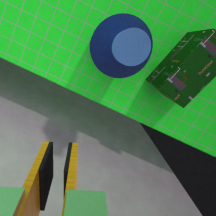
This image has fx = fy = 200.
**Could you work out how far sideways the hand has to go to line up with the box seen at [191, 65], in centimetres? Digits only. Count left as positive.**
-15.9

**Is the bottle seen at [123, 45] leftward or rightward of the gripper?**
right

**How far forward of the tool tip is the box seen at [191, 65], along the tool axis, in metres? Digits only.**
0.182

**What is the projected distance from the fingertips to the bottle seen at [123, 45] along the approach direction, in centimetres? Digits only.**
6.7

